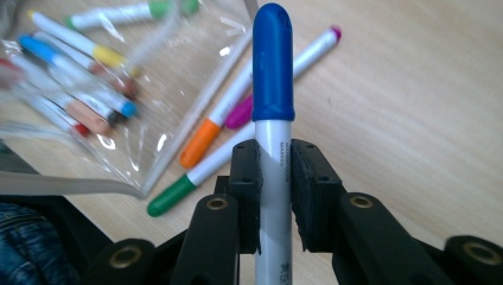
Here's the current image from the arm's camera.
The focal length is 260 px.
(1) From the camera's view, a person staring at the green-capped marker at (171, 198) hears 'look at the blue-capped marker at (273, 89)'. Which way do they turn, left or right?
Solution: right
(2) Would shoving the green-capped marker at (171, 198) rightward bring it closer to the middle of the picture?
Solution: yes
